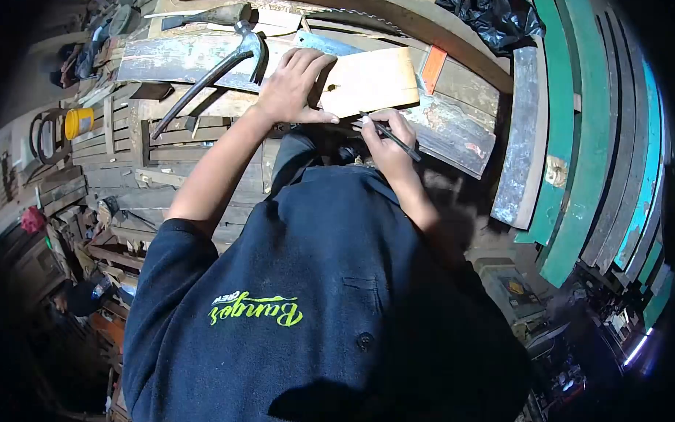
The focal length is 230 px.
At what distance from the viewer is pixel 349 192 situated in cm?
32.4

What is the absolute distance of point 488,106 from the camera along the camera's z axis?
42.2 centimetres

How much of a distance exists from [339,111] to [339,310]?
1.057 feet

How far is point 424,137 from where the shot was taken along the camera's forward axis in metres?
0.408

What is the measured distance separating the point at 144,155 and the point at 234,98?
1.203 m

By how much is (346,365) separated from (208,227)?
257 millimetres

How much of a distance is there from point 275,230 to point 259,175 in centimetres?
115.3

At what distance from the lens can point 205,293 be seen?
0.566ft

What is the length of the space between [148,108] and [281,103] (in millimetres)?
386

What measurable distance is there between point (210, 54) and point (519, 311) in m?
1.943

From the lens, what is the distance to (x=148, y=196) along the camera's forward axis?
4.170 feet

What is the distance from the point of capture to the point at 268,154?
1.271 meters

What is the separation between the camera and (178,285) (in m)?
0.182

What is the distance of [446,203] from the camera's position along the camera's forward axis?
1389 mm

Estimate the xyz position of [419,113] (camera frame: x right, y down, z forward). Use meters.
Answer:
(0.159, -0.187, 0.384)

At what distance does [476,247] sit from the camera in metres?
1.512

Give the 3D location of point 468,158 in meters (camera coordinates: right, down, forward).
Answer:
(0.288, -0.115, 0.427)

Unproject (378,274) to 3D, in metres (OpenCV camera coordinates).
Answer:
(0.038, 0.059, 0.203)
